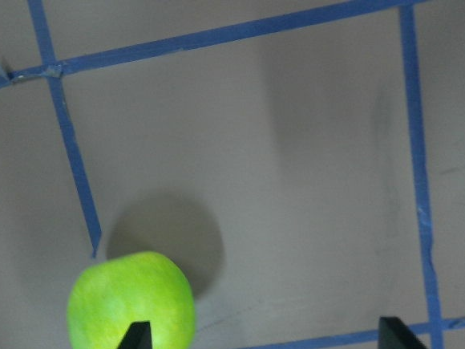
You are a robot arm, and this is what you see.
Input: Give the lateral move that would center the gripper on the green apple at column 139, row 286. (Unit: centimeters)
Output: Should be 7.1 cm to the left.
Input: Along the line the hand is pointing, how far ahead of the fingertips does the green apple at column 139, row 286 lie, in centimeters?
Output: The green apple at column 139, row 286 is 6.8 cm ahead.
